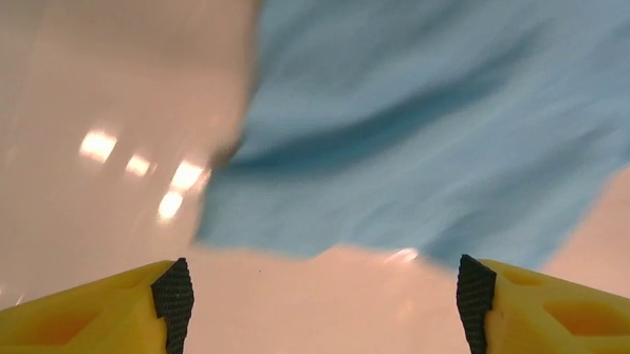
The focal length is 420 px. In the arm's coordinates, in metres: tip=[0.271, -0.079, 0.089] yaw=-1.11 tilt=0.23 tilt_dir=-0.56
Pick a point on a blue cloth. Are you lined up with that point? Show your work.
Blue cloth: at (456, 94)
Spot straight below the gripper: (286, 160)
Offset right in the image ~ 0.066 m
Offset up in the image ~ 0.022 m
Image right, in the arm's axes = (cos(yaw), sin(yaw)) = (cos(-1.11), sin(-1.11)) = (0.445, -0.896)
Image up, in the arm's axes = (-sin(yaw), cos(yaw)) = (0.896, 0.445)
Move = offset right * image right + offset up * image up = 0.066 * (0.445, -0.896) + 0.022 * (0.896, 0.445) = (0.049, -0.049) m
New position = tip + move = (0.271, -0.079) + (0.049, -0.049) = (0.320, -0.128) m
Distance to move = sqrt(0.049**2 + (-0.049)**2) = 0.069 m
Lined up (within 0.02 m)? 0.069 >= 0.02, so no
